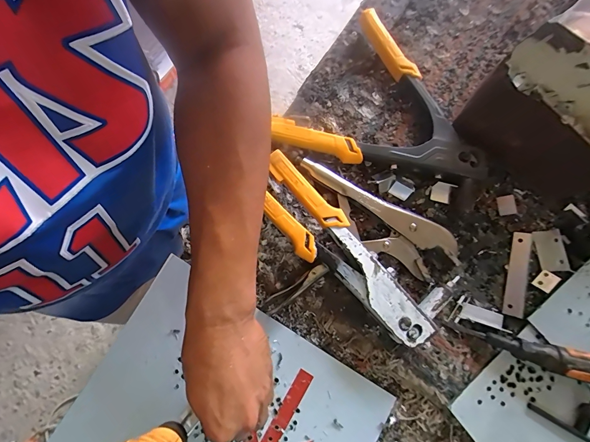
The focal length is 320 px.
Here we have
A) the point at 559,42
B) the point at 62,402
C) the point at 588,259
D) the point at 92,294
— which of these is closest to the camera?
the point at 559,42

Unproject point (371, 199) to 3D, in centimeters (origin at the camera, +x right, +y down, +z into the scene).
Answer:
(8.4, -2.5, 36.2)

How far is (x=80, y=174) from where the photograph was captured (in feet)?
0.708

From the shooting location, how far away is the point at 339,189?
1.206 ft

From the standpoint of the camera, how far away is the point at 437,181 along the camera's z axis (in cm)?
37.7

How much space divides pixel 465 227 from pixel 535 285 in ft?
0.318

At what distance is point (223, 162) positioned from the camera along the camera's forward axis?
24.4 centimetres

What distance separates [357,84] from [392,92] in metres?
0.045

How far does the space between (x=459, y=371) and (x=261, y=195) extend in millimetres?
278

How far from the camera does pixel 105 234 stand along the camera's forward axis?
276 millimetres

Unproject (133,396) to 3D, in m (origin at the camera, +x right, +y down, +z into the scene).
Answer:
(-0.169, 0.181, 0.341)

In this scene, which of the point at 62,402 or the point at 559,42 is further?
the point at 62,402

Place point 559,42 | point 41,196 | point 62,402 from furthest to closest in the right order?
1. point 62,402
2. point 559,42
3. point 41,196

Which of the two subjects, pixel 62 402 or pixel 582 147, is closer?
pixel 582 147

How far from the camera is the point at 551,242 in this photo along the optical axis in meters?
0.385

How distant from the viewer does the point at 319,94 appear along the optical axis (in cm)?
40.6

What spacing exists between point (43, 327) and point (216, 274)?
130.8 cm

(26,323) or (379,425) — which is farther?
(26,323)

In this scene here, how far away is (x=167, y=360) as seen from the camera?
34.3cm

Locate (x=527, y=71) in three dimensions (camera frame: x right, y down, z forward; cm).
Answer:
(27.5, -17.9, 38.7)

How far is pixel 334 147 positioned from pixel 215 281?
20.3 cm

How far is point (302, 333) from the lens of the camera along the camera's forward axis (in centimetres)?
35.8

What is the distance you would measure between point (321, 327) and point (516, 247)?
0.794 ft
